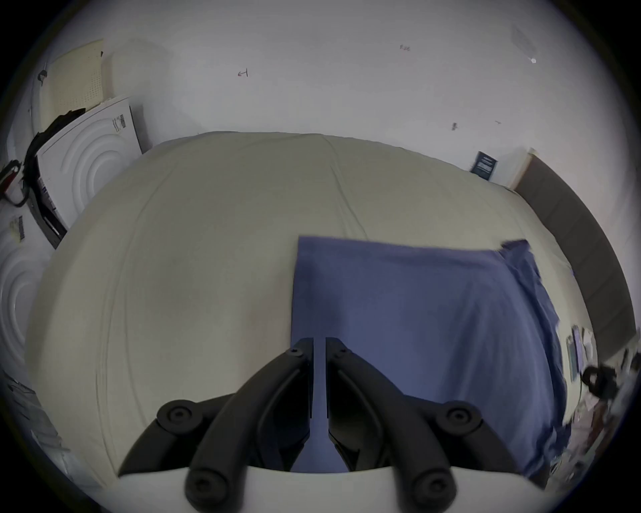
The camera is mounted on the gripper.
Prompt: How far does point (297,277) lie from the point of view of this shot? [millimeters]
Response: 222mm.

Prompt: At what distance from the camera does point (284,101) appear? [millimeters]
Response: 605mm.

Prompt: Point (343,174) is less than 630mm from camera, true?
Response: Yes.

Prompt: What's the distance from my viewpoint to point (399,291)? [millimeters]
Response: 224mm.

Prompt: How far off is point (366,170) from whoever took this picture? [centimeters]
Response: 42.6cm.

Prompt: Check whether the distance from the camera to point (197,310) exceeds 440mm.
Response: No.

